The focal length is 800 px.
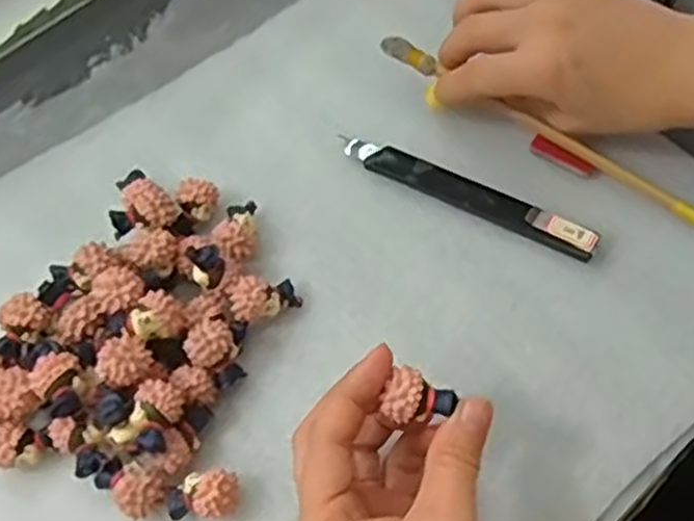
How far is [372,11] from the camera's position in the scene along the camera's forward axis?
459 millimetres

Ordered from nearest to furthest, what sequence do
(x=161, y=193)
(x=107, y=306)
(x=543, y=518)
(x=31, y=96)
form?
(x=543, y=518) < (x=107, y=306) < (x=161, y=193) < (x=31, y=96)

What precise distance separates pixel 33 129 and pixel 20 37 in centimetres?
7.2

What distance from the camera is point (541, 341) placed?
0.351m

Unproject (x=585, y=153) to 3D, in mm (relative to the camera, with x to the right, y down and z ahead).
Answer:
(116, -52, 382)

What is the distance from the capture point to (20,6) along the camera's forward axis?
1.677 feet

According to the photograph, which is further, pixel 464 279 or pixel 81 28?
pixel 81 28

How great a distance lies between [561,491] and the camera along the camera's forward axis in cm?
32.0

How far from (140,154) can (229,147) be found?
0.154 feet

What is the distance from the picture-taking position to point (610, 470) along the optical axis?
0.321 meters

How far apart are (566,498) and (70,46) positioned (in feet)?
1.238

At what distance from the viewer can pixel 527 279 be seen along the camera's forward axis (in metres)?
0.368

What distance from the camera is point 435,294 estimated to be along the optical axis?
1.219 ft

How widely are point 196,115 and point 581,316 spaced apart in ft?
0.757

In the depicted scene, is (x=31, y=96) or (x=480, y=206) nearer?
(x=480, y=206)

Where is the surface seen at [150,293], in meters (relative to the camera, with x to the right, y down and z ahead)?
(-0.085, 0.014, 0.356)

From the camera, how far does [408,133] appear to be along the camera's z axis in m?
0.410

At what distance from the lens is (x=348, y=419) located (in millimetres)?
288

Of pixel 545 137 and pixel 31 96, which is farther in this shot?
pixel 31 96

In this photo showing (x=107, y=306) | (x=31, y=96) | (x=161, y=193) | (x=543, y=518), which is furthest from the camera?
(x=31, y=96)

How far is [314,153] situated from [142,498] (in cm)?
18.7

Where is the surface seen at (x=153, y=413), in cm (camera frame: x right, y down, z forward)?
(-7.8, 6.2, 33.6)

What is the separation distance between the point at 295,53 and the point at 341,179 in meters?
0.090
